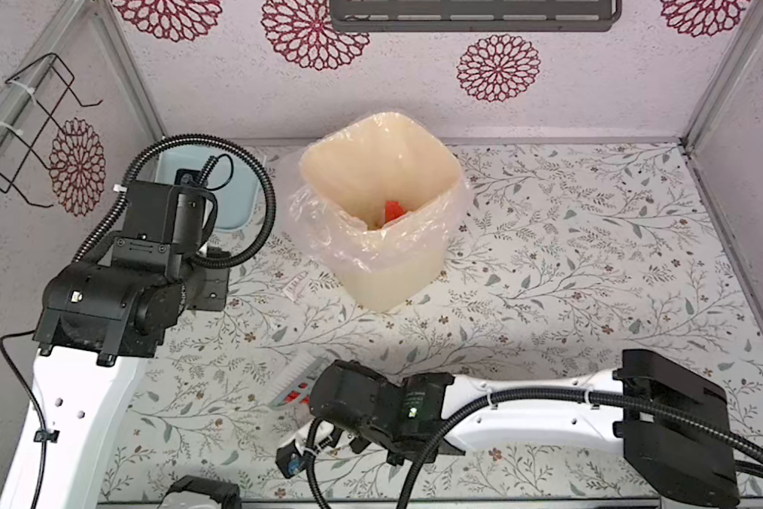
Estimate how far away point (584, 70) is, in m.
1.152
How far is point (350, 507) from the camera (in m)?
0.791
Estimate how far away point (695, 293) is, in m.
1.004
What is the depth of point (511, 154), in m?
1.222
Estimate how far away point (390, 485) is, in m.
0.807
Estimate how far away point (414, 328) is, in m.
0.962
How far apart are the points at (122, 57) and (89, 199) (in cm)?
27.9
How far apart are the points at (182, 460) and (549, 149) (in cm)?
91.6
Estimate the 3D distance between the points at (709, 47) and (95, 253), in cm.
112.8
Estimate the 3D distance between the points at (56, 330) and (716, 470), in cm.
52.8
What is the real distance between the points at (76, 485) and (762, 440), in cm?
91.0
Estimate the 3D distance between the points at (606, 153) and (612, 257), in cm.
27.2
